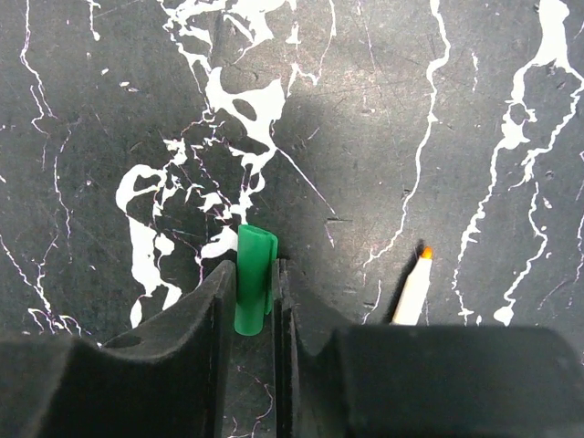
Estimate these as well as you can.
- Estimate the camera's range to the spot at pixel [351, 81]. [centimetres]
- Looks like 13.6 cm.
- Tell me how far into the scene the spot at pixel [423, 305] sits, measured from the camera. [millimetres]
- Approximately 155 mm.
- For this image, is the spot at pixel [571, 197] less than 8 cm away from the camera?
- no
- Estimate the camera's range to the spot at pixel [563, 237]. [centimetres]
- Roughly 14.9 cm.
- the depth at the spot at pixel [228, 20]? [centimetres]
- It's roughly 13.1 cm from the lens.
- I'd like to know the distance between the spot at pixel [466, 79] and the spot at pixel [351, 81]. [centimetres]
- Around 3.9 cm.
